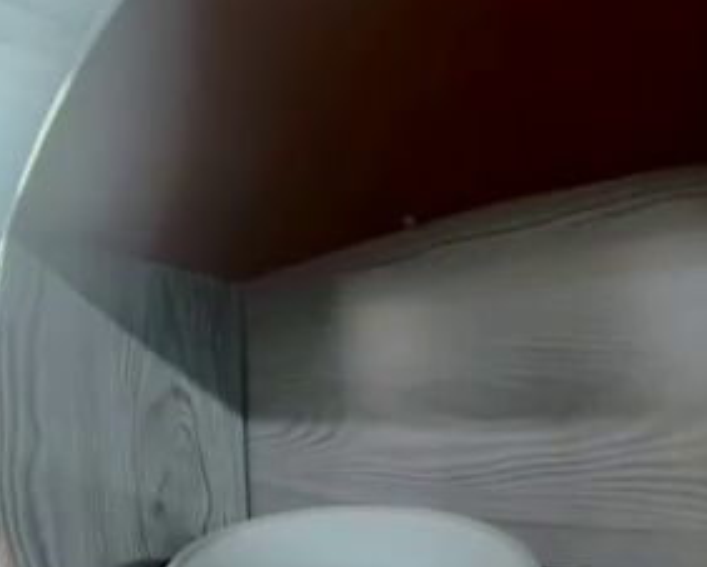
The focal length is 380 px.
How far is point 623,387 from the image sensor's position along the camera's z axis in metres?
0.12

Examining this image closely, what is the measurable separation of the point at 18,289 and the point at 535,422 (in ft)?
0.73

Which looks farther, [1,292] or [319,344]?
[319,344]

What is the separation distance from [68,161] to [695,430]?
0.24 meters

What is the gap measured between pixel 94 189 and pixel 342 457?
0.544ft

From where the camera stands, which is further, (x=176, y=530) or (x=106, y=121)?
(x=176, y=530)

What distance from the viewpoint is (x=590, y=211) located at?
0.458ft

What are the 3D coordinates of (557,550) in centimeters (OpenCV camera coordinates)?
(8.2, 10.0, 11.2)

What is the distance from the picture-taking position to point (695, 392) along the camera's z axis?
0.10m

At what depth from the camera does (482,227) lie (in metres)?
0.16

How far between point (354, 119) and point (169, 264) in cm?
13.0

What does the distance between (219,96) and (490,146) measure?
0.288 feet

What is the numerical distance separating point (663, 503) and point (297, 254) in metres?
0.20

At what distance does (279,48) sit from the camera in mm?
94

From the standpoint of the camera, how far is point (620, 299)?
4.96 inches

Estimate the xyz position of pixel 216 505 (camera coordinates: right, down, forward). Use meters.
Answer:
(-0.077, 0.120, 0.177)

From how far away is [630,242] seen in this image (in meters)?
0.13

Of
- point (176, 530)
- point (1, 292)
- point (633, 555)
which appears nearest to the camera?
point (633, 555)

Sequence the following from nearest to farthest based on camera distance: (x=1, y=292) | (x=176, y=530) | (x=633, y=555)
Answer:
(x=633, y=555)
(x=1, y=292)
(x=176, y=530)

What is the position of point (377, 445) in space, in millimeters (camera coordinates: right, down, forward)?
(12, 77, 169)

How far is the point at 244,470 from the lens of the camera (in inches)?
7.79

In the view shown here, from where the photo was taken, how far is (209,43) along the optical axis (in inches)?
3.56

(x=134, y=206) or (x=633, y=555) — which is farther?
(x=134, y=206)
